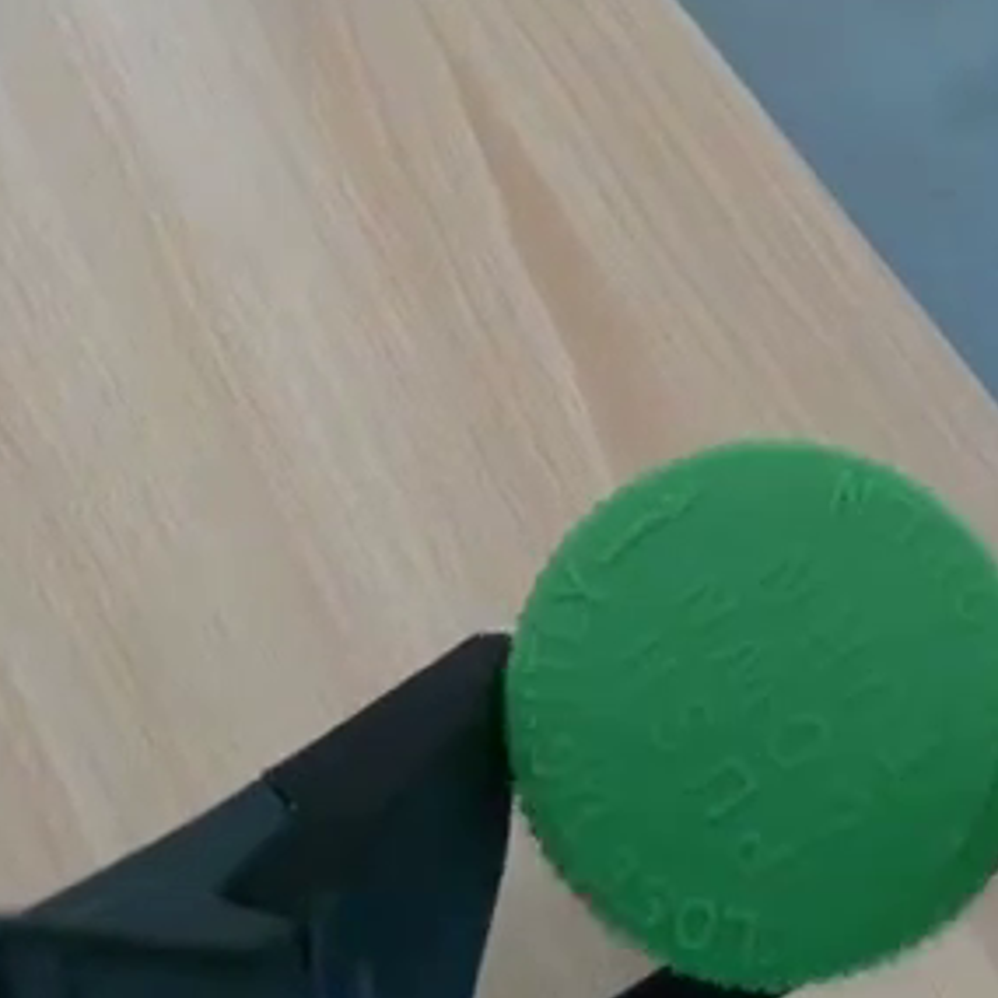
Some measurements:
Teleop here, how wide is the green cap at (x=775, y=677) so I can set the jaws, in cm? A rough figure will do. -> 4 cm.
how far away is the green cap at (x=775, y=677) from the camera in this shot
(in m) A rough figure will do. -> 0.09 m.
